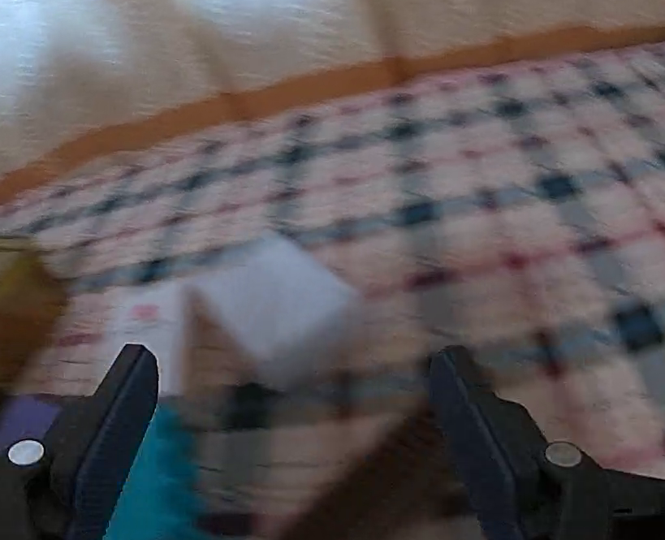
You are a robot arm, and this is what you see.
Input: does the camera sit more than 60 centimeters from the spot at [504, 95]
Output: No.
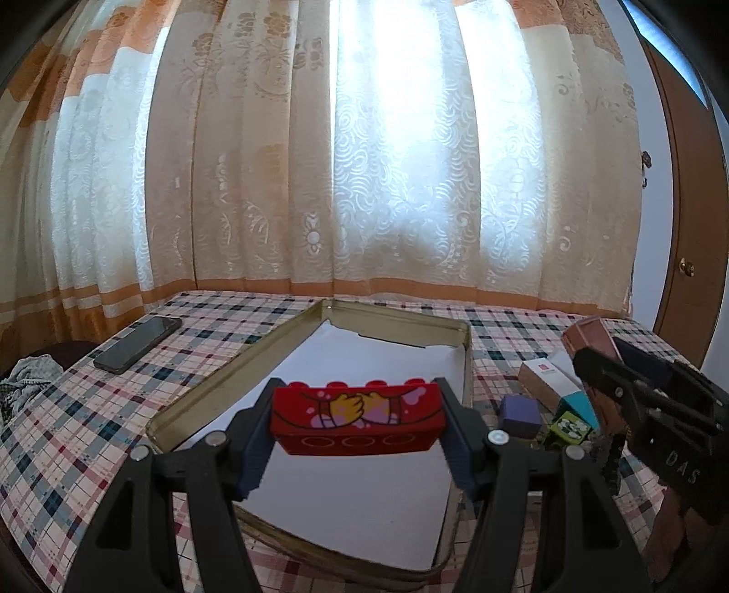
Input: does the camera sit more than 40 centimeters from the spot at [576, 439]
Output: No.
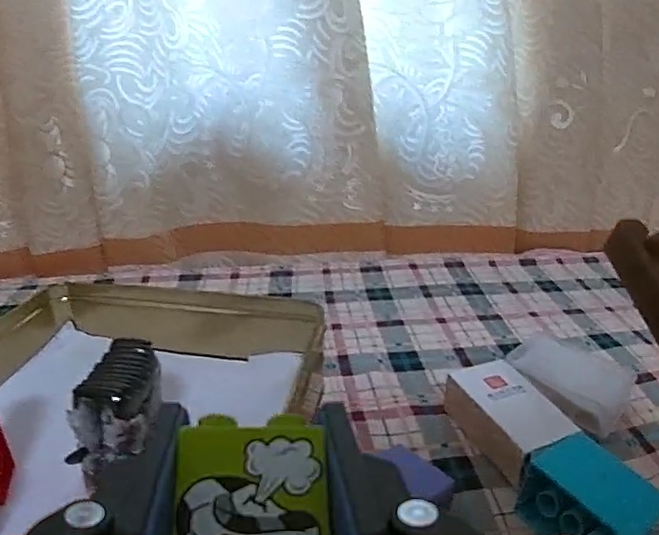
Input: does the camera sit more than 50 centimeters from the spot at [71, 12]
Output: No.
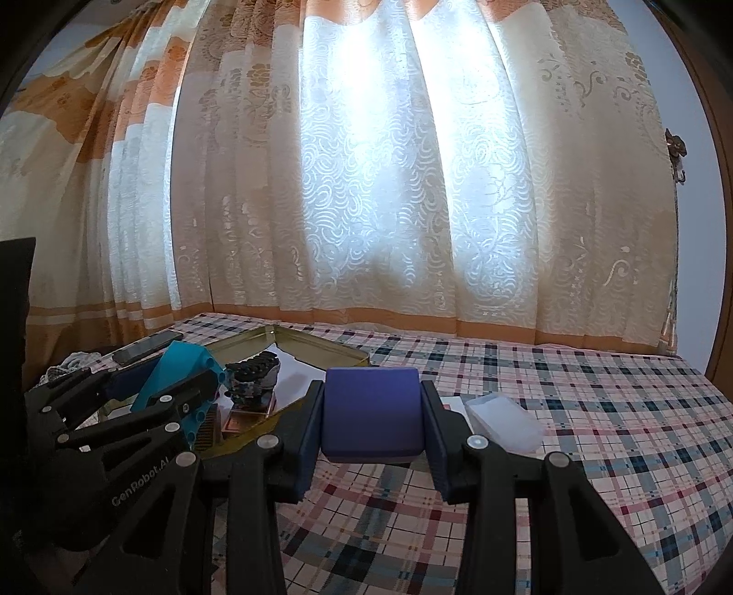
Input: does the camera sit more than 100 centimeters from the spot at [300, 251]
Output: No.
